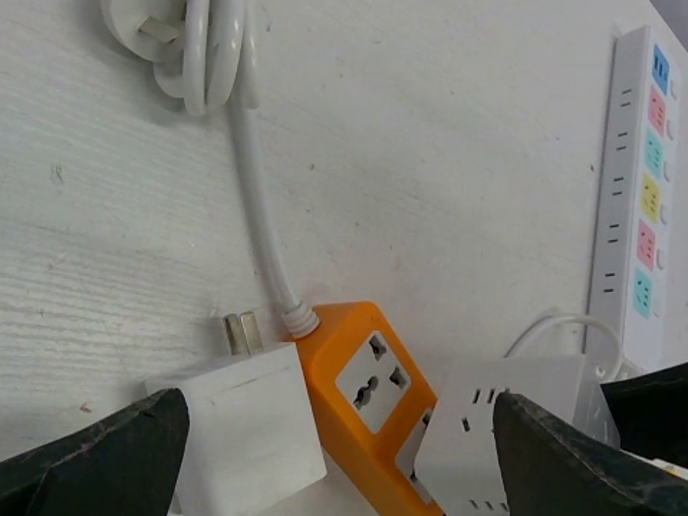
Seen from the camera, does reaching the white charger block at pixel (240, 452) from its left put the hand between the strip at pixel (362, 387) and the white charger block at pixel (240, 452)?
no
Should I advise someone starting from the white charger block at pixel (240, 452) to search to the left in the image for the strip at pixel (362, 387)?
no
